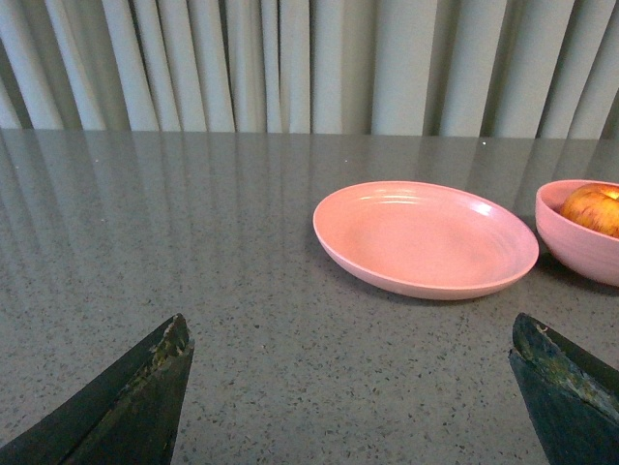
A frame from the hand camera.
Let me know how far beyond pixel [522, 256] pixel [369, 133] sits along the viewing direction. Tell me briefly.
About 454 mm further away.

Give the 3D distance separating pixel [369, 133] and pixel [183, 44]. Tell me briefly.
Roughly 375 mm.

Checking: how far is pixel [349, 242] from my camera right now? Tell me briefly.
Maybe 357 mm.

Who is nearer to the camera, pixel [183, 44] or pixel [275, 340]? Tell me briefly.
Should be pixel [275, 340].

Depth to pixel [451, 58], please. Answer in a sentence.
I'd estimate 680 mm.

